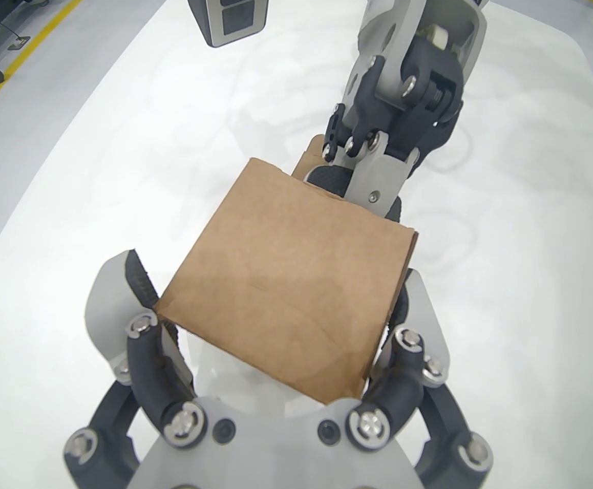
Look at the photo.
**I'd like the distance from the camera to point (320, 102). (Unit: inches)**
It's about 10 in away.

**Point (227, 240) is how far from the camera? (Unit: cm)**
Roughly 10 cm.

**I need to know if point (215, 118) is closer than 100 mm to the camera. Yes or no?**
no

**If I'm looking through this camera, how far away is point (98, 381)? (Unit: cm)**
Around 14 cm.

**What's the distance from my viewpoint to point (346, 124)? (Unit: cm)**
Roughly 14 cm.

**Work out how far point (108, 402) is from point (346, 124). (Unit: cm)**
About 16 cm apart.

